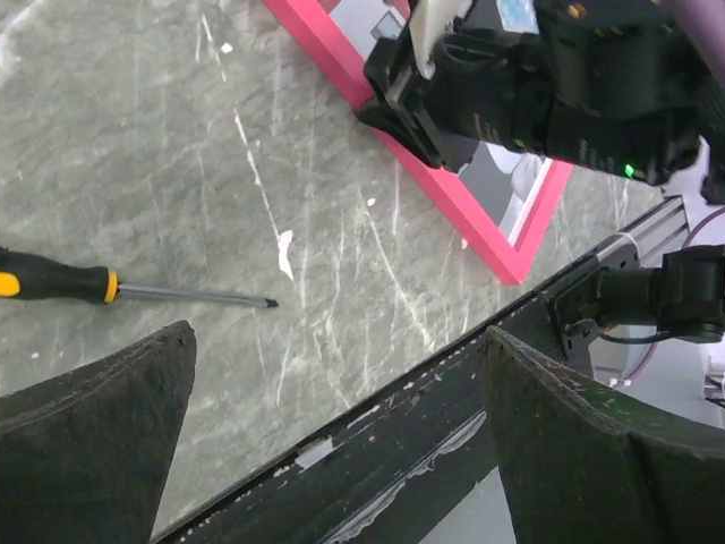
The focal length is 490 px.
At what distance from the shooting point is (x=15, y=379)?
233 mm

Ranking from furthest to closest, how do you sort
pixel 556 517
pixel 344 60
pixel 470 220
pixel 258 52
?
pixel 470 220, pixel 344 60, pixel 258 52, pixel 556 517

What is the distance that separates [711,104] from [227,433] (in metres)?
0.290

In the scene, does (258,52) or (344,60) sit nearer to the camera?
(258,52)

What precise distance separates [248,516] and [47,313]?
16.8 centimetres

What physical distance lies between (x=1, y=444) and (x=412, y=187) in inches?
14.00

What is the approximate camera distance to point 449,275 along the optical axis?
0.419 metres

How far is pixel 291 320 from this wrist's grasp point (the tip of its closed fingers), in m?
0.181

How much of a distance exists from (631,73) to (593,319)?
415mm

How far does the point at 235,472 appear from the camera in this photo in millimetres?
297

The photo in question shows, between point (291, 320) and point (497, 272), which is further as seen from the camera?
point (497, 272)

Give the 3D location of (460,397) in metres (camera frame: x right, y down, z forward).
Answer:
(0.084, 0.107, 0.419)

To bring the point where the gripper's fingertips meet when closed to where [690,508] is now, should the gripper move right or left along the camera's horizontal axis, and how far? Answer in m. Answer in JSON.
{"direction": "right", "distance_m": 0.045}

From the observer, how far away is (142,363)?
0.110 meters

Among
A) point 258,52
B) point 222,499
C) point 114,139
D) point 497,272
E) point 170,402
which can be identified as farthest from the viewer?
point 497,272

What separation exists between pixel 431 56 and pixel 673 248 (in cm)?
62.2

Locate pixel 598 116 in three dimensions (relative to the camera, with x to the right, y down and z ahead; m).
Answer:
(0.094, -0.062, 0.194)

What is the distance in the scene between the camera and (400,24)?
15.10 inches

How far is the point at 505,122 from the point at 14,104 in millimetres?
244

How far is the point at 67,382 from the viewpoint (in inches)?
3.66

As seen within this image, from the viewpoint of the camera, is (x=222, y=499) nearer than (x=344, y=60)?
Yes

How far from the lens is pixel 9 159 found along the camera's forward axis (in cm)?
23.5

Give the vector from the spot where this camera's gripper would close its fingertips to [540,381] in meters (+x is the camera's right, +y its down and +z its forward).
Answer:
(0.044, 0.004, -0.050)

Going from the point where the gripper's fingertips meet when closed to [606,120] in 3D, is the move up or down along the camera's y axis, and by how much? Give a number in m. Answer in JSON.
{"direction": "up", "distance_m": 0.084}

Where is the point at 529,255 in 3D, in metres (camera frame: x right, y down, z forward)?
(0.158, -0.015, 0.465)

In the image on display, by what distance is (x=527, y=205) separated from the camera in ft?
1.565

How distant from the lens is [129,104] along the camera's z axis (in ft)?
0.886
